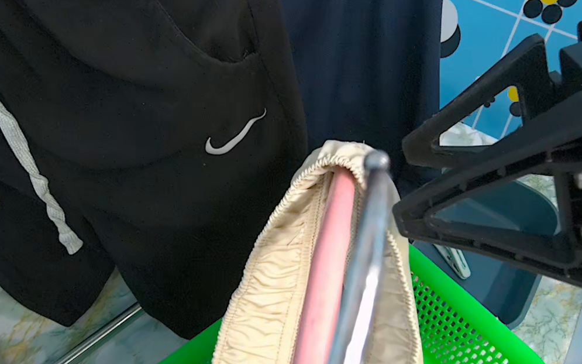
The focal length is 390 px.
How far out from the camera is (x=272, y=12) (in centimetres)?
24.1

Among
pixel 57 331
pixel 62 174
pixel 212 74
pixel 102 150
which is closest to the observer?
pixel 212 74

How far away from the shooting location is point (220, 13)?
0.236 meters

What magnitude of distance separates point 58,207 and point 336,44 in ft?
0.986

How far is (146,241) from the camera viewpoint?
1.266ft

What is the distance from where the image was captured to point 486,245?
0.161m

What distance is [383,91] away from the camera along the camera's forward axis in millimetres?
412

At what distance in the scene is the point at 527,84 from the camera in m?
0.194

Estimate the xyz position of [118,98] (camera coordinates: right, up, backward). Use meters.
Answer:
(-0.120, 0.054, -0.274)

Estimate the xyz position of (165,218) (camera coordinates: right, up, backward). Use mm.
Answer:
(-116, -32, -361)

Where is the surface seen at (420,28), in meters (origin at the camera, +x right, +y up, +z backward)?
(0.117, 0.128, -0.365)

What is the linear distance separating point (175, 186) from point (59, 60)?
0.120m

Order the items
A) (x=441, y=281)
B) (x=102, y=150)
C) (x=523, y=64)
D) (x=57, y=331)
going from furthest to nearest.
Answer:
(x=57, y=331) → (x=441, y=281) → (x=102, y=150) → (x=523, y=64)

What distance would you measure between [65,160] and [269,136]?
172 millimetres

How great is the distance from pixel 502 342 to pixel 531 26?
518 millimetres

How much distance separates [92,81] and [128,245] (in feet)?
0.566

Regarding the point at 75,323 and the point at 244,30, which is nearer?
the point at 244,30

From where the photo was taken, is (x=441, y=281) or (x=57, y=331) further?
(x=57, y=331)

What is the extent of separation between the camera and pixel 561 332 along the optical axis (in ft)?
1.590

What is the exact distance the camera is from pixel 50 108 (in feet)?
0.975

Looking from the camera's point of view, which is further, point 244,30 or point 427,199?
point 244,30

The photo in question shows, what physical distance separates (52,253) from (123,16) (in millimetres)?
298

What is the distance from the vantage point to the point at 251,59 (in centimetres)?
25.2
